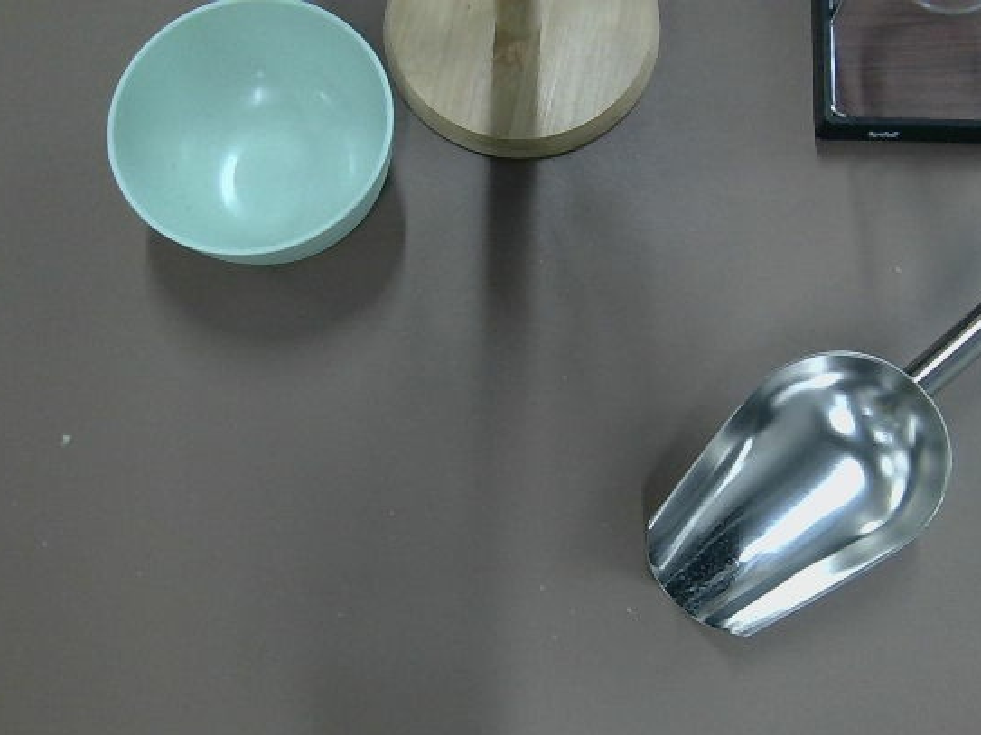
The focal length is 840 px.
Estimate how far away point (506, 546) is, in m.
0.415
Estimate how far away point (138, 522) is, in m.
0.416
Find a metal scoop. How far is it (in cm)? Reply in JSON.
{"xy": [821, 477], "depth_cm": 39.5}
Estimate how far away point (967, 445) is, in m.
0.424
